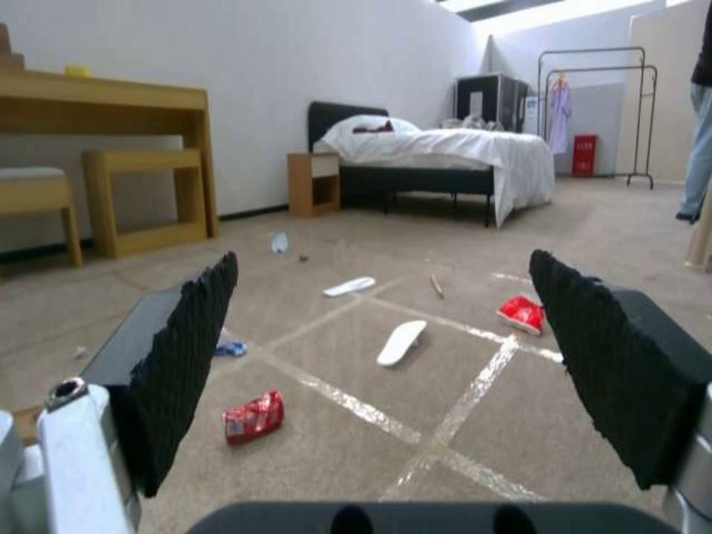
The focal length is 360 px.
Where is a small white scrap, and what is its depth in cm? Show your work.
Position in the image: (357, 284)
Opposite edges: (324, 293), (374, 280)
Size in the image = sqrt((374 - 324)^2 + (293 - 280)^2) = 52 px
Physical size ≈ 24.5 cm
Distance = focal length * physical size / size in the image = 360 * 24.5 / 52 = 169.6 cm
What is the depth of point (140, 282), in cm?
175.8
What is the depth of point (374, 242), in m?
2.366
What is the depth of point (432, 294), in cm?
152.1
